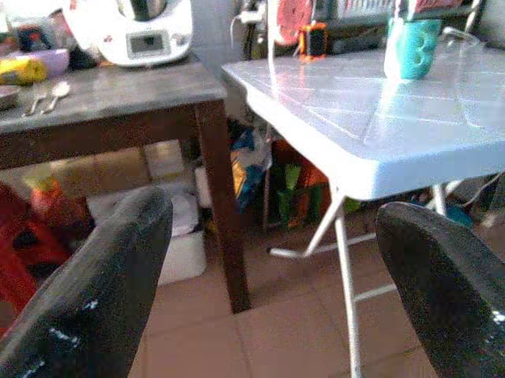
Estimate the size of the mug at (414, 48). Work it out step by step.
True size ≈ 7.6 cm
Endpoints: (387, 45), (434, 51)
Apparent size = √((434 − 387)² + (51 − 45)²) = 47 px
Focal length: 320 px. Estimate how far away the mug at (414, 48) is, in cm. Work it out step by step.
Depth = focal length × true size / apparent size = 320 × 7.6 / 47 = 51.7 cm
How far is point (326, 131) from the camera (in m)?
0.392
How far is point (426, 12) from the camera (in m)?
1.017
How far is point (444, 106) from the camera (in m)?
0.439
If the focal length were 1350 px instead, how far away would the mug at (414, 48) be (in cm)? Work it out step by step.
Depth = focal length × true size / apparent size = 1350 × 7.6 / 47 = 218.3 cm
